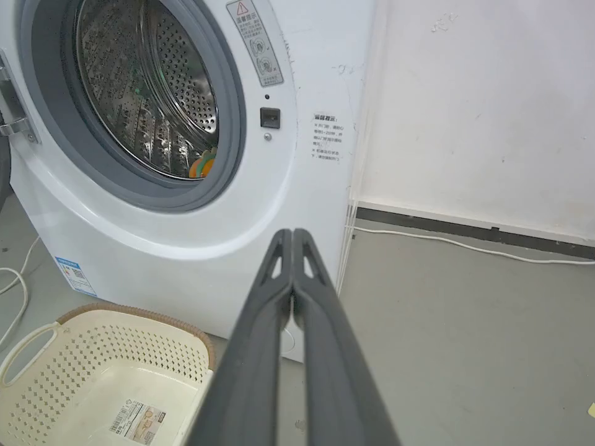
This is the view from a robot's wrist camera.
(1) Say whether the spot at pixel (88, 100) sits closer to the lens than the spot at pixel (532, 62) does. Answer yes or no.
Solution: yes
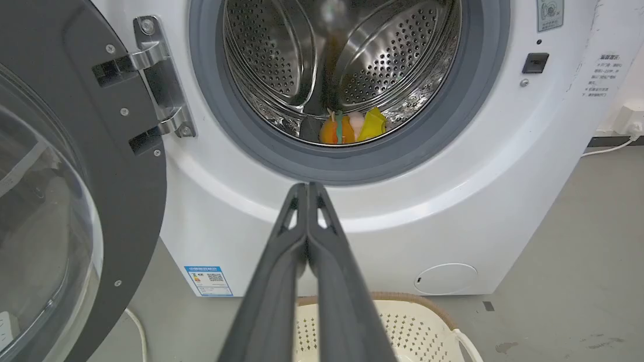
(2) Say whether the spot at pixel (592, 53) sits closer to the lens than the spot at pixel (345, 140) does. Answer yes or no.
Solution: yes
